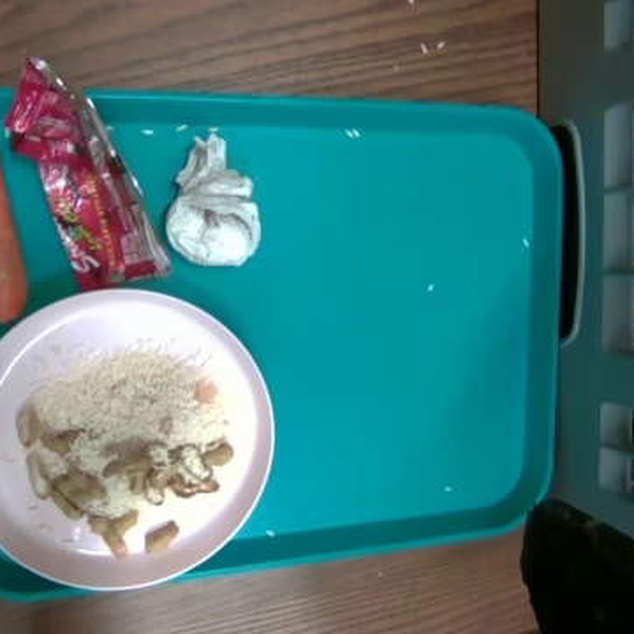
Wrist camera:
(1) Suppose the robot wants the red wrapper to leave its view as fast as possible. Should it rotate the camera left or right?
A: left B: right
Solution: B
(2) Sliding the camera sideways to centre the red wrapper, which way should it move, left or right?
A: right B: left
Solution: B
